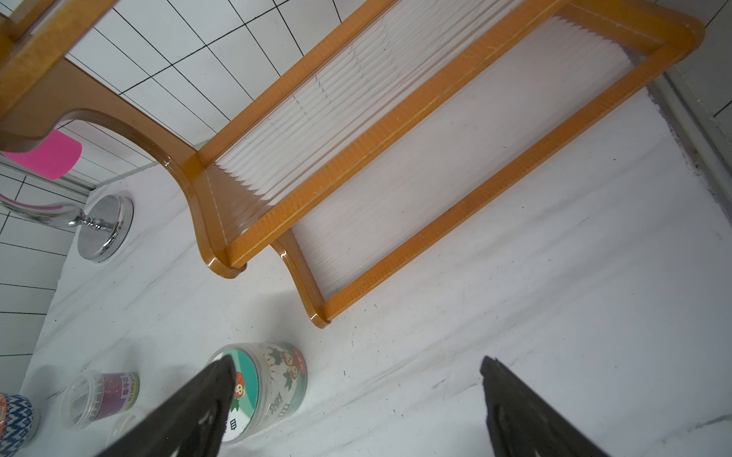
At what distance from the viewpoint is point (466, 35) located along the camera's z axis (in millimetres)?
199

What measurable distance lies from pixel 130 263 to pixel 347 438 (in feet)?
1.732

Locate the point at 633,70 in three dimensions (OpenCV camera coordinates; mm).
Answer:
(307, -163, 282)

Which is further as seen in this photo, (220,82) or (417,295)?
(220,82)

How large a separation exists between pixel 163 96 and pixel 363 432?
0.619 meters

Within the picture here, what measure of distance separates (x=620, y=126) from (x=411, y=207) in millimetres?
239

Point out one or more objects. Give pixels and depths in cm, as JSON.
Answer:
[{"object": "seed container", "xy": [276, 376], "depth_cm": 26.9}, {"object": "worktop", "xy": [555, 316], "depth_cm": 24.9}]

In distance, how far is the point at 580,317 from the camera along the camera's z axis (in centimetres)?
24.2

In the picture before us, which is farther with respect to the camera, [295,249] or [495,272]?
[295,249]

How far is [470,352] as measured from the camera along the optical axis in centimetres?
26.5

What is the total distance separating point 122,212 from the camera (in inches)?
22.05

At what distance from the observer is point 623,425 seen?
21.2 cm

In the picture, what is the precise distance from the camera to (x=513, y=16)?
7.14 inches

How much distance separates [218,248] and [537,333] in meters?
0.306

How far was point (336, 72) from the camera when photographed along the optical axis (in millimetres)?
253

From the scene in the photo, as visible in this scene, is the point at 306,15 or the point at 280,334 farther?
the point at 306,15

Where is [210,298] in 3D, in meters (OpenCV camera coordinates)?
(-0.233, 0.104, 0.412)

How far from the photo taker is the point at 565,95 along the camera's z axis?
0.314 m
